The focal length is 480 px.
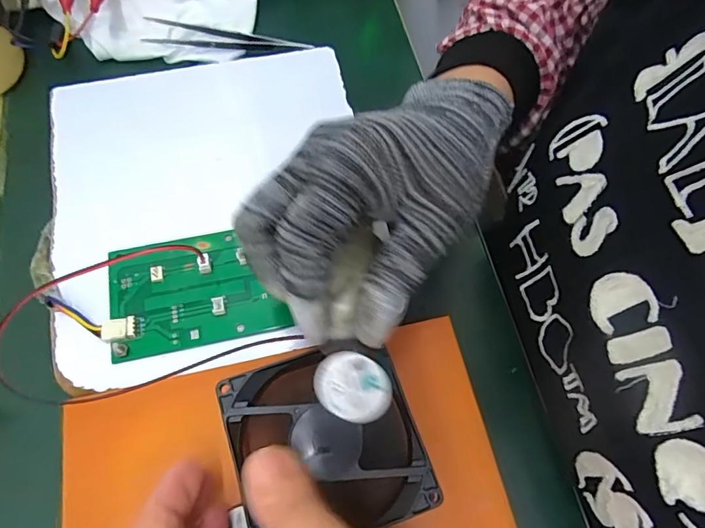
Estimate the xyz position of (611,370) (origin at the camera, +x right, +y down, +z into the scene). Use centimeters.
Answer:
(10.4, 4.3, 19.2)

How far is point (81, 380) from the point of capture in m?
0.247

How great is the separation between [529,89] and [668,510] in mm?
227

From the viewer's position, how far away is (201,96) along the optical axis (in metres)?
0.346

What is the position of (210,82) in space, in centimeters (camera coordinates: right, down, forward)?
(-10.1, -13.0, 34.1)

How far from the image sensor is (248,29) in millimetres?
377

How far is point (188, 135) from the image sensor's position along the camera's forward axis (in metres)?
0.364

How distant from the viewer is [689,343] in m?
0.173

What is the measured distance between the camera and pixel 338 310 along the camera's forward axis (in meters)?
0.211

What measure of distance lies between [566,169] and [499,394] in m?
0.128

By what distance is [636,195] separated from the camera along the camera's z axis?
0.614 feet

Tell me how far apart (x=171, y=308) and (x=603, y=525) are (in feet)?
0.758

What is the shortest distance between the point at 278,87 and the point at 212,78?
46 mm

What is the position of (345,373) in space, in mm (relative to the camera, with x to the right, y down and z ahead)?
(-3, 45, 196)

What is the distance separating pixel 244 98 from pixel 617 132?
0.252m

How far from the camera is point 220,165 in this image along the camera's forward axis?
0.382 metres

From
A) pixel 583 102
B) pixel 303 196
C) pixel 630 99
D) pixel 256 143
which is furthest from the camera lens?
pixel 256 143

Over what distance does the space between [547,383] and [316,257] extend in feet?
0.427

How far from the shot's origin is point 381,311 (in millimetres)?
200

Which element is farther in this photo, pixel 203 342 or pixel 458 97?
pixel 203 342

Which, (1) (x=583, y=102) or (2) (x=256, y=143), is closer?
(1) (x=583, y=102)

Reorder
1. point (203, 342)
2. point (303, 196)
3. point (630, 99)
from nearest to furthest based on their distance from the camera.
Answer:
point (303, 196) < point (630, 99) < point (203, 342)

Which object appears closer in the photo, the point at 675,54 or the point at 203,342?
the point at 675,54
